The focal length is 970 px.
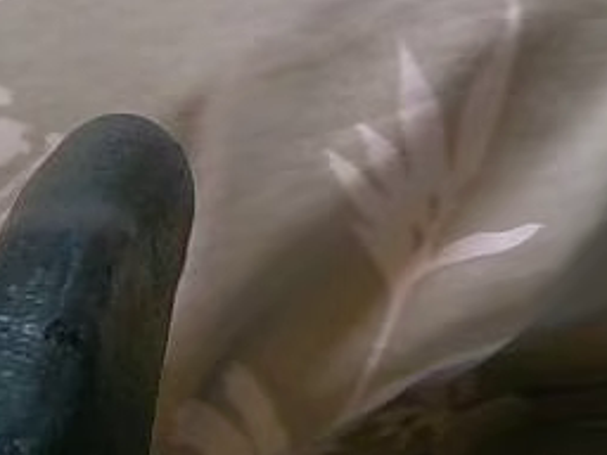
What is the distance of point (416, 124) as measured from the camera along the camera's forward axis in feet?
0.71

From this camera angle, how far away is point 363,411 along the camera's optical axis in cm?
24.3

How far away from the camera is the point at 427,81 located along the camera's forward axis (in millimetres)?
217

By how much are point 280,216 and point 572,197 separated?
66mm

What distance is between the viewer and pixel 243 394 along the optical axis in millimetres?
236

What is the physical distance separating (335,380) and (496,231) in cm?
5.3

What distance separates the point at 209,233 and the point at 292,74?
41mm

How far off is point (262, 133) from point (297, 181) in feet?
0.04

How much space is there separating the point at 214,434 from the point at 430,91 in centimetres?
9.9

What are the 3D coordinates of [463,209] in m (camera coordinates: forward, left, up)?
(0.221, -0.036, 0.004)

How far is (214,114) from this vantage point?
21.9 cm

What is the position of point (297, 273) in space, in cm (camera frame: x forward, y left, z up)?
(22.3, 0.2, -1.0)

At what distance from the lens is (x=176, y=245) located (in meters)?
0.10

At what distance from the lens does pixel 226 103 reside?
21.9 cm

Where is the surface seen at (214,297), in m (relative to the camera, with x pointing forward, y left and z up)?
(0.224, 0.021, -0.016)

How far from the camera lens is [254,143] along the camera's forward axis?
8.60 inches

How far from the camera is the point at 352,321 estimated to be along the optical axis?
0.23 m

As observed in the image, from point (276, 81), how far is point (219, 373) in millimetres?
70
